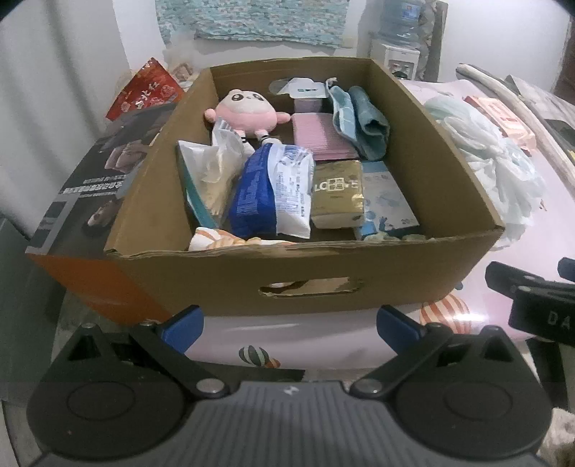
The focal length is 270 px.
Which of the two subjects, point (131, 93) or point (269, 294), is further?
point (131, 93)

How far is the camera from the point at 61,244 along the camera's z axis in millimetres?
365

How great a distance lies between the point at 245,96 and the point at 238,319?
0.309 meters

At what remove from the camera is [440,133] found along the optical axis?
21.4cm

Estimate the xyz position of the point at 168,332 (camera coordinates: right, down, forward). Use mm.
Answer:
(-49, 35, 96)

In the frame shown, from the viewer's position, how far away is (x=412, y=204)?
28.4cm

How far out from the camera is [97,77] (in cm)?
92.3

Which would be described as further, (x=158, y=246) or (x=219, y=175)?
(x=219, y=175)

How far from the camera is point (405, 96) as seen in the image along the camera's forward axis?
0.269m

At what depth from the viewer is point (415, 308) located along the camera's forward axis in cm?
23.8

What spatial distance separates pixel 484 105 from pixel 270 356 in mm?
649

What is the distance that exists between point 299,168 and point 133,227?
188mm

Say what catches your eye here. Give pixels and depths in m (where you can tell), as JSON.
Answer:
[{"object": "gold tissue pack", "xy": [337, 194], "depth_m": 0.263}, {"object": "pink panda plush", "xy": [244, 113], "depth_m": 0.346}, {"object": "open cardboard box", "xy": [306, 283]}, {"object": "folded teal towel", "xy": [363, 119], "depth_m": 0.324}, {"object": "orange-striped cloth", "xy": [215, 240], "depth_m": 0.252}, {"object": "blue-and-white plastic pack", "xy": [272, 190], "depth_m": 0.268}]

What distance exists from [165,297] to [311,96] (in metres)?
0.355

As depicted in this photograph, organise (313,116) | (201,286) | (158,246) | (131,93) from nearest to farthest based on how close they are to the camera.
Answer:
1. (201,286)
2. (158,246)
3. (313,116)
4. (131,93)

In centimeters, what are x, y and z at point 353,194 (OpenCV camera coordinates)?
(6.2, -5.0, 25.8)

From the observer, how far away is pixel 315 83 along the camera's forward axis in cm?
39.1

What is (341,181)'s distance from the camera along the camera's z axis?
0.882 ft
